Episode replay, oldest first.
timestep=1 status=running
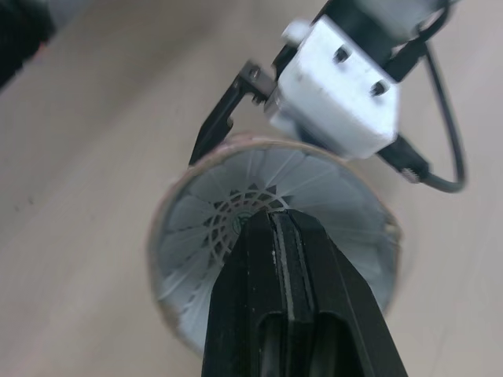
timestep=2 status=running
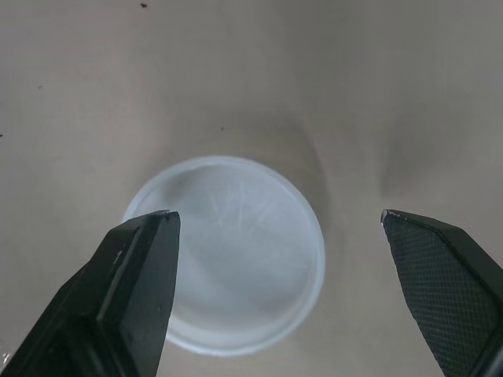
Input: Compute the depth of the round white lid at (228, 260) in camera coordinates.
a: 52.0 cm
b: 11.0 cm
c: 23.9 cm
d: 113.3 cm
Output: b
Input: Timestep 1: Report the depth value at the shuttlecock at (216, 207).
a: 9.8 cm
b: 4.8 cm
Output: a
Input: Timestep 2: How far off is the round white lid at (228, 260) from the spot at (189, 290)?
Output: 1.8 cm
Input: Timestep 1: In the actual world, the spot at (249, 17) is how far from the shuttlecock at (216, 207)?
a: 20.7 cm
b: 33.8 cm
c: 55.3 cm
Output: a
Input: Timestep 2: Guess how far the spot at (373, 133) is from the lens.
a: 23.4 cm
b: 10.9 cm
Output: b
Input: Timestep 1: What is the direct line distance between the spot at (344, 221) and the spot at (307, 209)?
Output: 1.3 cm
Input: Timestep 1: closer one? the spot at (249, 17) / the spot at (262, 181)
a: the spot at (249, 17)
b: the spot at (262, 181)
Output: b
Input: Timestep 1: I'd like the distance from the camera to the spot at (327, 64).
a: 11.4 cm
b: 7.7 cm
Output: a
